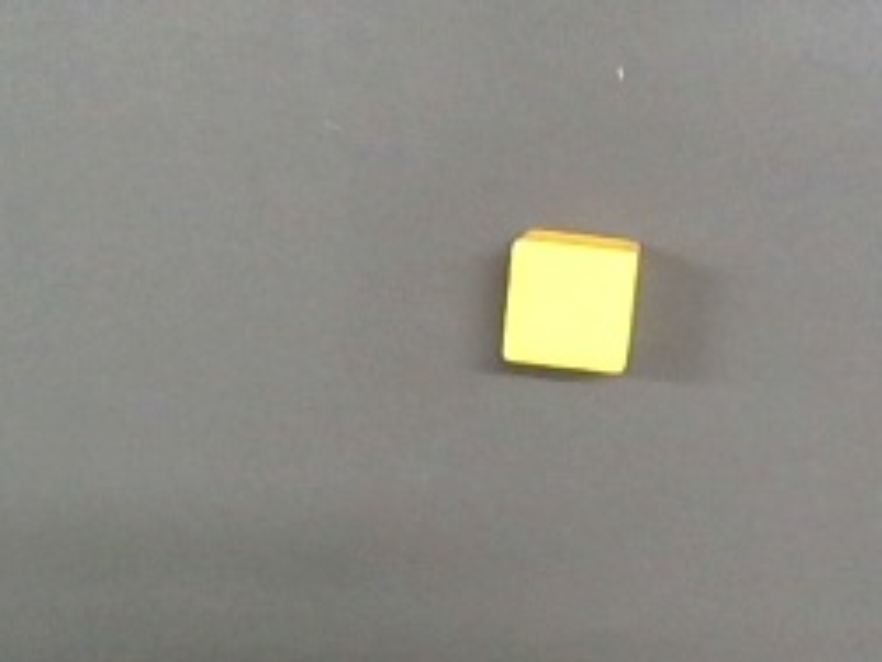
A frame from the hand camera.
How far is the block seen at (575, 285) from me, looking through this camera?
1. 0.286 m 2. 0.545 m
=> 2. 0.545 m
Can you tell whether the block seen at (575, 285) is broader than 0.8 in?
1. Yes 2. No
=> 1. Yes
